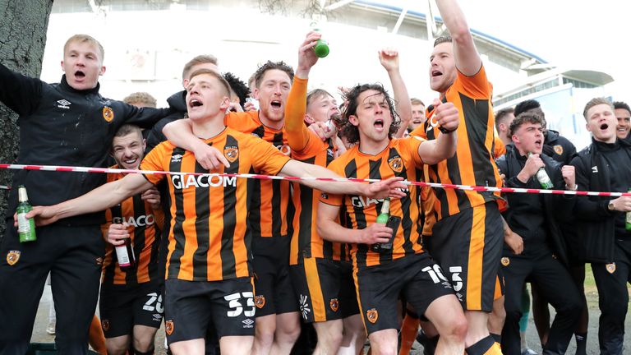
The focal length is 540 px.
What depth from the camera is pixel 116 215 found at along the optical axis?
4500mm

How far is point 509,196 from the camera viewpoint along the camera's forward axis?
5.31 meters

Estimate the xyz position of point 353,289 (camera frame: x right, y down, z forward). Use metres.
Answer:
(0.30, 0.89, 4.30)

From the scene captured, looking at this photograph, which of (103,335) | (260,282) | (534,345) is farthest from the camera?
(534,345)

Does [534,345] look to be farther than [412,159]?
Yes

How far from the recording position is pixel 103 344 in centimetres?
507

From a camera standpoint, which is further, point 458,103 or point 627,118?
point 627,118

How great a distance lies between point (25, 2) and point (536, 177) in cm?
483

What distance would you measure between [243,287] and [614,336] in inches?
144

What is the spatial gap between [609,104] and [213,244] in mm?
4236

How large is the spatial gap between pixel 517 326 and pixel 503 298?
67 centimetres

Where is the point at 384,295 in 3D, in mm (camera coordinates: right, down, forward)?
(469, 806, 3717)

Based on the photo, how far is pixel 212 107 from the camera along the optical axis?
389cm

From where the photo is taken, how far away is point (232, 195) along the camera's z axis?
3707mm

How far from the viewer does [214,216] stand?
11.9 ft

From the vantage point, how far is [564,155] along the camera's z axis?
5891 mm

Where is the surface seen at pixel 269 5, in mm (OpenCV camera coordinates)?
(-2112, -7832, 24750)

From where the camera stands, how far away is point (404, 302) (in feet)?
18.0

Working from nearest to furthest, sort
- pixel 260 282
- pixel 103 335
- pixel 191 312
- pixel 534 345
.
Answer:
pixel 191 312 < pixel 260 282 < pixel 103 335 < pixel 534 345

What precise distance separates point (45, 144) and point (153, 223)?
41.7 inches

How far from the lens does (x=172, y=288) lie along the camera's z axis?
3549mm

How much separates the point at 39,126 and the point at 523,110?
5.01m

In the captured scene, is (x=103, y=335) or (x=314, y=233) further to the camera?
(x=103, y=335)
